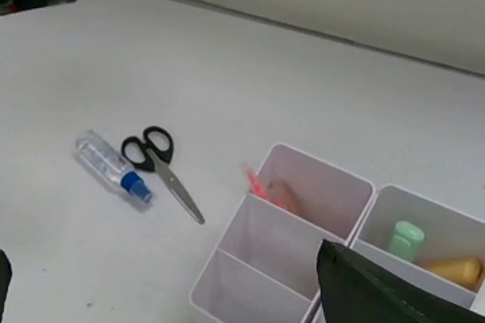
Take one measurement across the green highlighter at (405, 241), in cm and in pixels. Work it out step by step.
Actual span ≈ 2.6 cm
Endpoints: (398, 256), (413, 225)
Span in pixels = √((413 - 398)² + (256 - 225)²) = 34 px
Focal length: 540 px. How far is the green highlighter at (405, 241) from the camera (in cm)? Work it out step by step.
Depth = focal length × actual span / span in pixels = 540 × 2.6 / 34 = 41.3 cm
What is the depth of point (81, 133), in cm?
70.2
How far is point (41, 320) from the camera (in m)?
0.54
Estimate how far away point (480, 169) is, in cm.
59.2
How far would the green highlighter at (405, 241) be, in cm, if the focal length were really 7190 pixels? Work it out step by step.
Depth = focal length × actual span / span in pixels = 7190 × 2.6 / 34 = 549.8 cm
